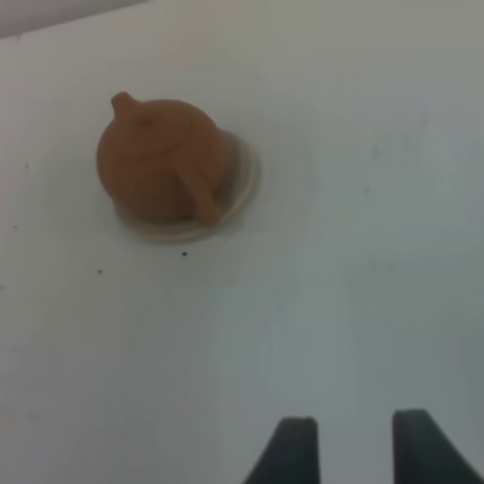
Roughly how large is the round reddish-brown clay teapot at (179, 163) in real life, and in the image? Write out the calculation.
Real size ≈ 8.4 cm
Edge pixels: (98, 151), (226, 171)
Apparent size = √((226 − 98)² + (171 − 151)²) = 130 px
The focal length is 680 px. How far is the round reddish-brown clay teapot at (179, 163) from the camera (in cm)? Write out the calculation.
Depth = focal length × real size ÷ apparent size = 680 × 8.4 ÷ 130 = 43.9 cm
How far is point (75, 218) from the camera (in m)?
0.517
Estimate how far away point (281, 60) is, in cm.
57.7
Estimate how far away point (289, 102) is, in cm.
54.0
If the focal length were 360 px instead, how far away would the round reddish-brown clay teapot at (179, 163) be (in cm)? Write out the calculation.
Depth = focal length × real size ÷ apparent size = 360 × 8.4 ÷ 130 = 23.3 cm
